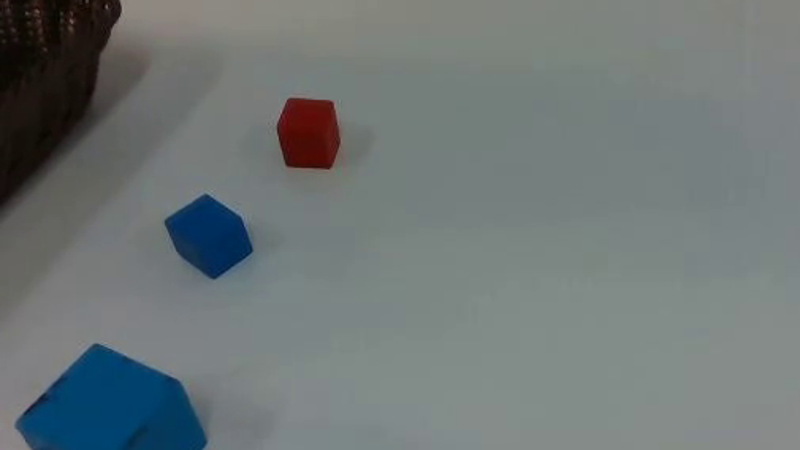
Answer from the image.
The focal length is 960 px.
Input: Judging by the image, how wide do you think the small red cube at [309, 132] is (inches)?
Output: 1.5 in
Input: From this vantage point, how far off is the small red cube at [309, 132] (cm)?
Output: 57.0 cm
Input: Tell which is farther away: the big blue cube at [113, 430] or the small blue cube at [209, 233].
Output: the small blue cube
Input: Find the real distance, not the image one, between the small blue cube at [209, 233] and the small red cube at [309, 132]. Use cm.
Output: 9.4 cm
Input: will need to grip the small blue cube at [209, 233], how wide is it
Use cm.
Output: 4.0 cm
